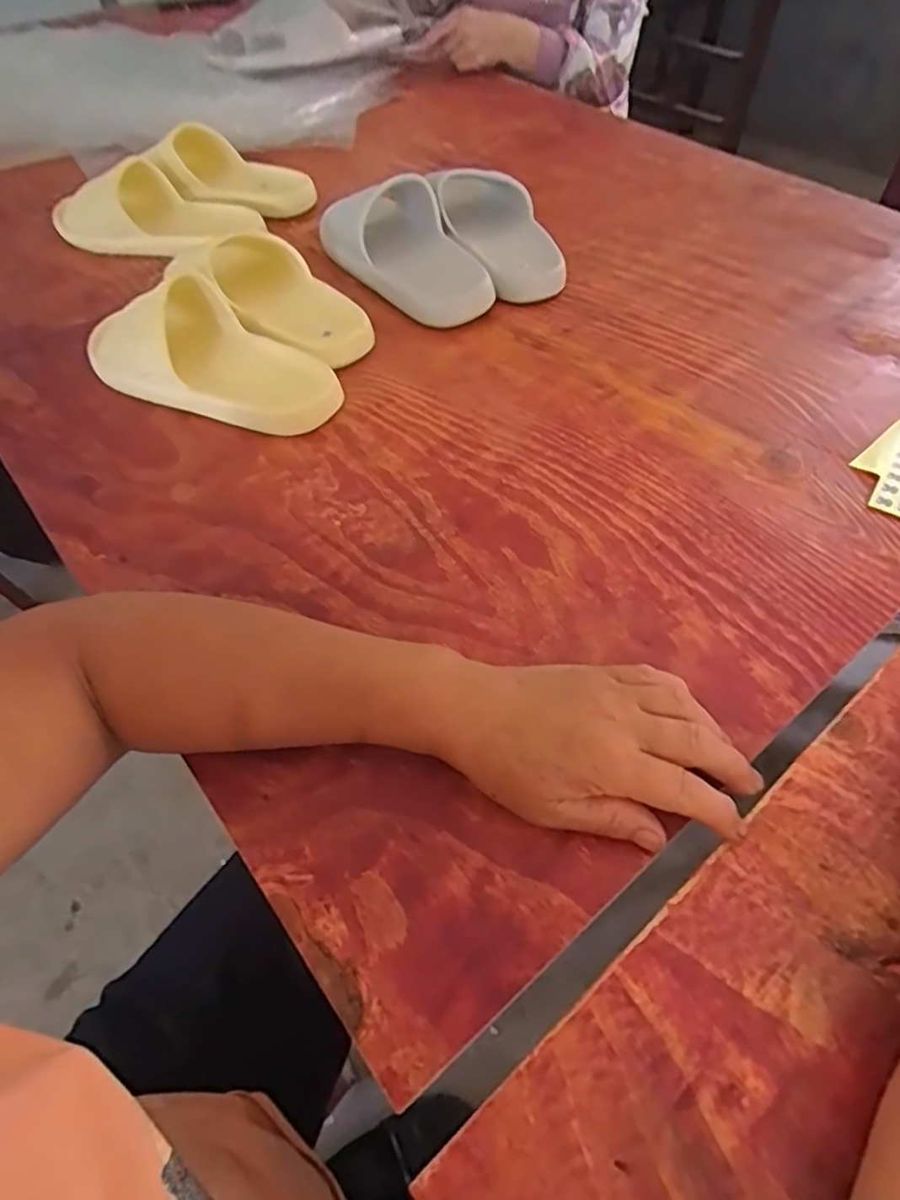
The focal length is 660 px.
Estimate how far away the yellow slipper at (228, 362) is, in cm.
53.4
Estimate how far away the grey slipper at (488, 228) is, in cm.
65.3
